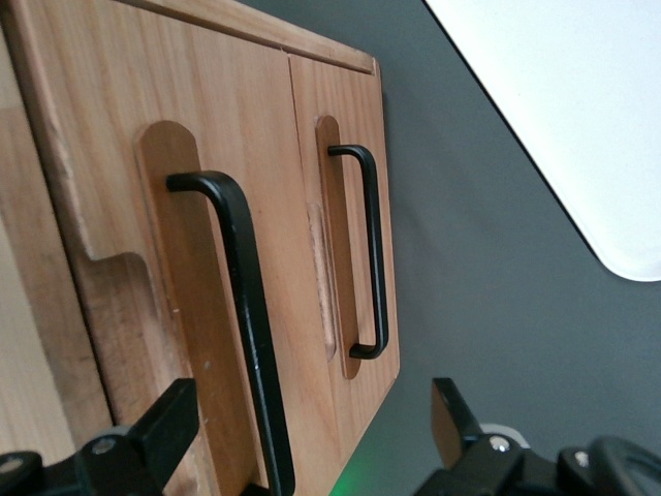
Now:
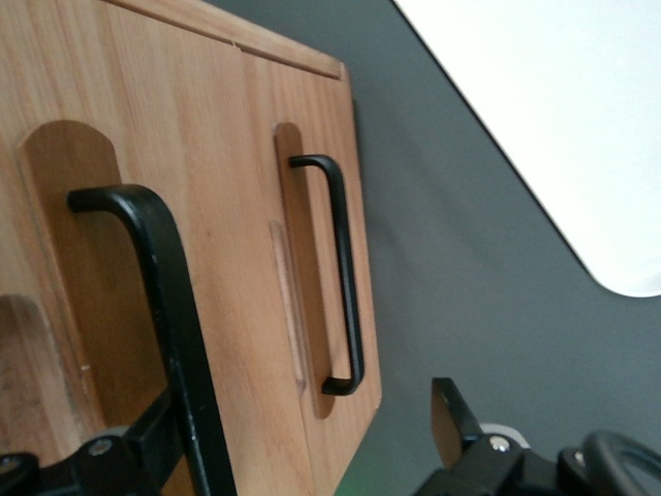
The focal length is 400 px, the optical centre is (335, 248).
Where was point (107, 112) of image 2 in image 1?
[191, 112]
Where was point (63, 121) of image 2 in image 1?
[163, 121]
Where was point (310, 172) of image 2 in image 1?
[345, 160]
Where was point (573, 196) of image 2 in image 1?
[586, 187]
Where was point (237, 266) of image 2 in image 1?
[282, 240]
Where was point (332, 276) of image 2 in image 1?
[360, 254]
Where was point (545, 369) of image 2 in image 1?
[554, 347]
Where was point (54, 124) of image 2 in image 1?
[158, 124]
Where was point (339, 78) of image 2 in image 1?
[371, 72]
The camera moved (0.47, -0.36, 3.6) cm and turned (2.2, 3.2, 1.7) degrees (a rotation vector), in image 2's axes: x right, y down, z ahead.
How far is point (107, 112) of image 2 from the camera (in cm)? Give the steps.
Same point in image 1: (191, 112)
Lens distortion: small
Corrected for the turn = (191, 112) rotated by (-2.2, -3.2, -1.7) degrees = (163, 131)
Parallax in x = 163 - 107 = 56 px
Pixels from centre = 163 - 335 = -172 px
Depth = (focal length * move right - pixels from centre * move ahead) / parallax = (400 * 0.47 - (-172) * 3.6) / 56 = (188 - (-619.2)) / 56 = 807.2 / 56 = 14.4 cm
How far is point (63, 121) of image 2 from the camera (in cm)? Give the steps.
Same point in image 1: (163, 121)
Lens distortion: small
Corrected for the turn = (163, 121) rotated by (-2.2, -3.2, -1.7) degrees = (134, 140)
Parallax in x = 134 - 63 = 71 px
Pixels from centre = 134 - 335 = -201 px
Depth = (focal length * move right - pixels from centre * move ahead) / parallax = (400 * 0.47 - (-201) * 3.6) / 71 = (188 - (-723.6)) / 71 = 911.6 / 71 = 12.8 cm
